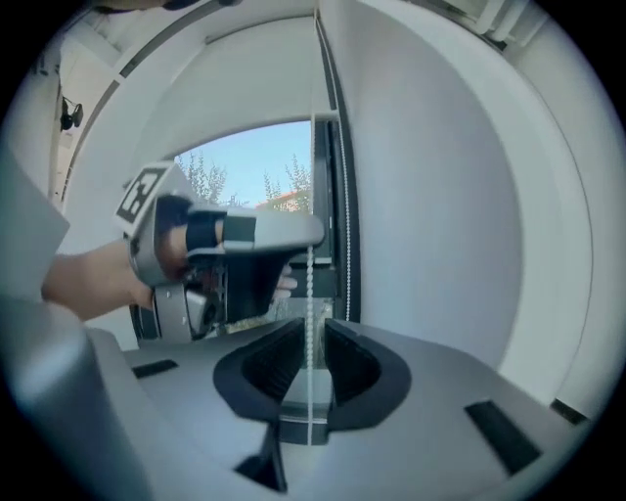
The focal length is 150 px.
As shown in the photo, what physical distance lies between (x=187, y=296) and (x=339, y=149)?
321mm

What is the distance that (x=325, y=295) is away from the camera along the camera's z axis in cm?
30.1

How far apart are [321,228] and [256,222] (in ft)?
0.163

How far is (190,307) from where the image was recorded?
0.300 ft

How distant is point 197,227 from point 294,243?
0.241 ft

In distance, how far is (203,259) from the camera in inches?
3.77

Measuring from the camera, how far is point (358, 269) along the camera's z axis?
250 mm

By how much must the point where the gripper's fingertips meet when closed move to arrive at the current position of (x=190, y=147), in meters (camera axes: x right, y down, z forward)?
(-0.291, -0.298, 0.146)

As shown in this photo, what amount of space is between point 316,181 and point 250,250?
251mm

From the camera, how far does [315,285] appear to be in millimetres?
303

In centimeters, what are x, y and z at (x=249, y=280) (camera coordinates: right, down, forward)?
(-5.9, 2.9, 12.8)

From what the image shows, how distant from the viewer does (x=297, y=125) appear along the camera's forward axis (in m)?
0.250

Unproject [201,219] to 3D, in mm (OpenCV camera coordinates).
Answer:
(-81, -21, 91)

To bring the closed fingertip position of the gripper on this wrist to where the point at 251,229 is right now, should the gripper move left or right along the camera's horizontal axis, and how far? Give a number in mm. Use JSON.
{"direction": "left", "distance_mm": 35}

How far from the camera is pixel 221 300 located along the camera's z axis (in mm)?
122

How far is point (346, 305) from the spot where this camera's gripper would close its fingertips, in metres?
0.168

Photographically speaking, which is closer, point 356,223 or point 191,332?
point 191,332

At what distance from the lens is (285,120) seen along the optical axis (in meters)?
0.250

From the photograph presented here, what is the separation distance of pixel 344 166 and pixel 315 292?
255mm

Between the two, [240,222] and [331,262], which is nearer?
[240,222]

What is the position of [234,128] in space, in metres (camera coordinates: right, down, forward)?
(-0.177, -0.267, 0.252)

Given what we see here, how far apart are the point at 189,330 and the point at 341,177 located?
0.982 feet

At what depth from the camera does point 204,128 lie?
25.4cm

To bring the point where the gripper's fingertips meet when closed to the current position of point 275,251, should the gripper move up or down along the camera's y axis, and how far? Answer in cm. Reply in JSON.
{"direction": "up", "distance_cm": 5.1}

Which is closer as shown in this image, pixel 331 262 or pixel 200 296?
pixel 200 296
